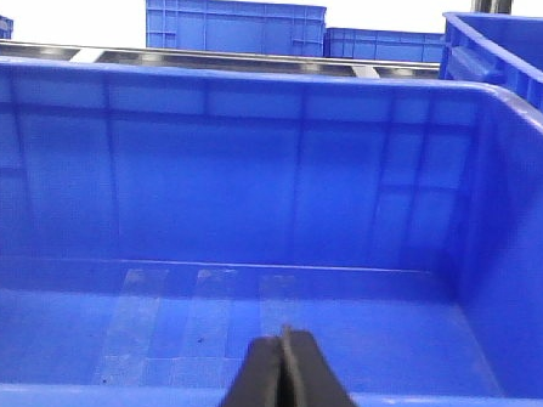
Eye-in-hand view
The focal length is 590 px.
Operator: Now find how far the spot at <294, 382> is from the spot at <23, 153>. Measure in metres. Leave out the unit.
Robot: 0.386
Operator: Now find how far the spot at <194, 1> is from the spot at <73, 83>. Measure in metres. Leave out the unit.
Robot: 0.873
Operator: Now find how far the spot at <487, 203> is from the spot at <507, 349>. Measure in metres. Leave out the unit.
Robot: 0.098
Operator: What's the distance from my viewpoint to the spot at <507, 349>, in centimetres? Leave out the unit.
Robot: 36.4
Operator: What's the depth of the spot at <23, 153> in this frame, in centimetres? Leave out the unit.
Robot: 42.8
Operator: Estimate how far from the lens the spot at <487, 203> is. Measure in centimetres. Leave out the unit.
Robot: 40.3
